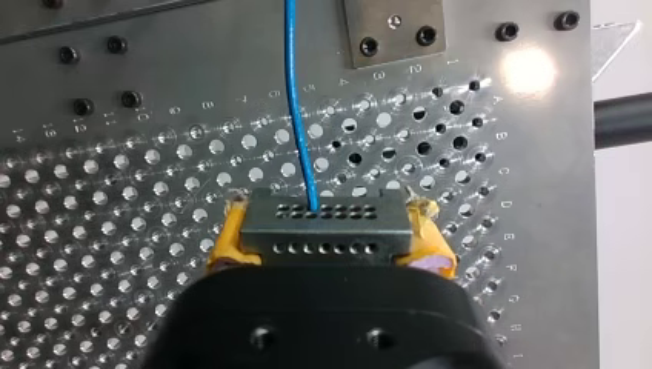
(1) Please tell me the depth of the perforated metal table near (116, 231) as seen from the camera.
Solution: about 295 millimetres
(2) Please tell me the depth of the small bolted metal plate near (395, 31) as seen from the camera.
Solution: about 255 millimetres
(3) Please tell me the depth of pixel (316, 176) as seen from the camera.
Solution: about 280 millimetres
